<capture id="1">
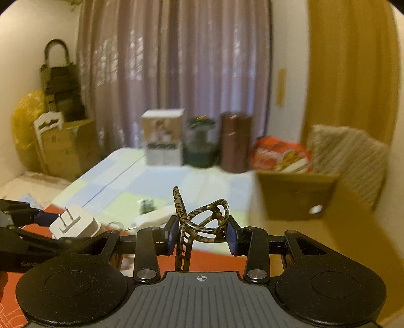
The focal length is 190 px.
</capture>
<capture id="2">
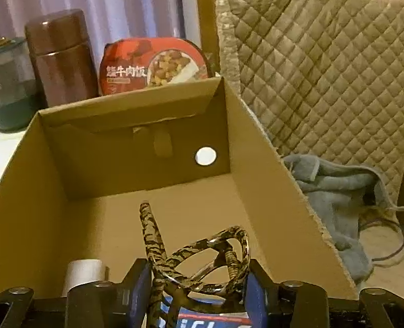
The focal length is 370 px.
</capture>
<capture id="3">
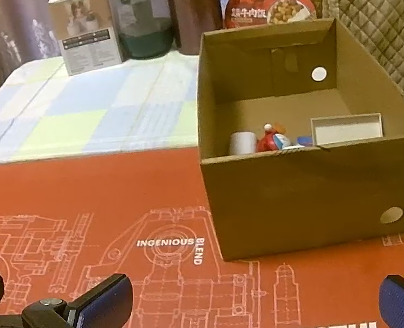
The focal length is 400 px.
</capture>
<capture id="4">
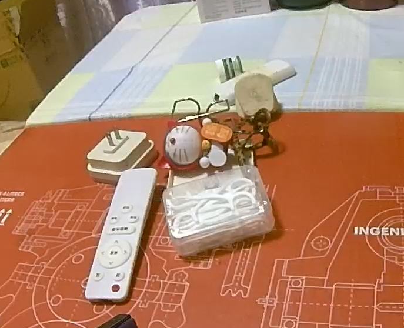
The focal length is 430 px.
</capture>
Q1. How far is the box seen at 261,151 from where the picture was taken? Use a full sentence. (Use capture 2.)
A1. The range from the camera to the box seen at 261,151 is 300 mm.

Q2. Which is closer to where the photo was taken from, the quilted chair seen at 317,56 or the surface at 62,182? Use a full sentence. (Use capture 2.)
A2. Looking at the quilted chair seen at 317,56 and the surface at 62,182, the camera sits closer to the surface at 62,182.

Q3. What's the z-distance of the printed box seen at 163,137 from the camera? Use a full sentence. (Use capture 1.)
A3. The printed box seen at 163,137 is at a depth of 618 mm.

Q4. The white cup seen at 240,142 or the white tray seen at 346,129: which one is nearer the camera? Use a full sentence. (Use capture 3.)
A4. Between the white tray seen at 346,129 and the white cup seen at 240,142, the nearer to the camera turns out to be the white tray.

